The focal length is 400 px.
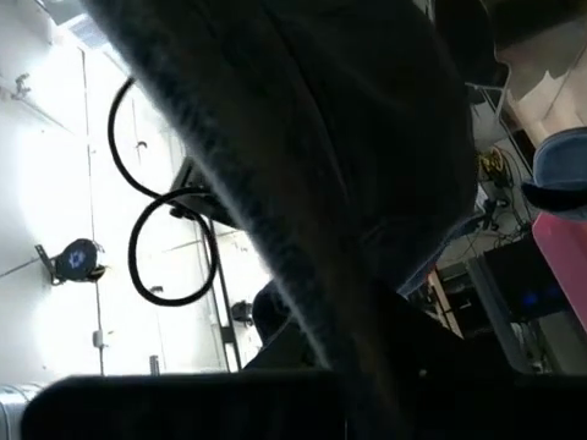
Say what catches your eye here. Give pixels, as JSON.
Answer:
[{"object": "cloth", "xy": [355, 330]}]

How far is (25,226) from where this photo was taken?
2.55 meters

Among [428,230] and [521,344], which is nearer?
[428,230]

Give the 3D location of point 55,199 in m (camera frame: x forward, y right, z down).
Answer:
(2.788, -1.606, -0.136)

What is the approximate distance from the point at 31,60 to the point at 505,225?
158.24 inches

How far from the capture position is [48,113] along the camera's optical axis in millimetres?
3023

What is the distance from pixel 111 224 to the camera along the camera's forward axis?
305.5 centimetres

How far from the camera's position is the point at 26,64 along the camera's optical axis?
3044mm

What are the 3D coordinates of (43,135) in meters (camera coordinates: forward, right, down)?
(2.927, -1.769, -0.603)

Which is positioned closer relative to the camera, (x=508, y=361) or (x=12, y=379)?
(x=12, y=379)

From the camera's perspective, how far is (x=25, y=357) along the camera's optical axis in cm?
223.4

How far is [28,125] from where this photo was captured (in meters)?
2.86

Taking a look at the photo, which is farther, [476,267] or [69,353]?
[476,267]

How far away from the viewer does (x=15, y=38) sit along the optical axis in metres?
3.06

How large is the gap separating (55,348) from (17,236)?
714 millimetres

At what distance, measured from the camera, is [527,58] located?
373 mm

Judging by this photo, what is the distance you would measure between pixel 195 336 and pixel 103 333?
0.68 metres

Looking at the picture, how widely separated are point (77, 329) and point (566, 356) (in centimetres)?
340.5
